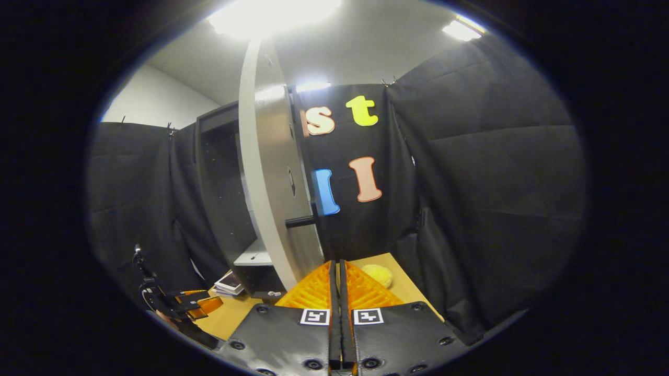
The depth of pixel (x=360, y=91) is 1.036m.
Pixel (x=364, y=119) is at a depth of 1.026m.
Seen from the camera, pixel (x=331, y=216) lies at a depth of 0.983m.
Pixel (x=400, y=210) sits 1.018m from the camera.
The camera depth at pixel (x=400, y=262) is 1.006m.
The distance from pixel (x=400, y=210) to pixel (x=383, y=98) is 0.935m.
From the lens, pixel (x=345, y=122) is about 1.017m away.
The distance between the camera and pixel (x=383, y=98) comes out to 1.037m.
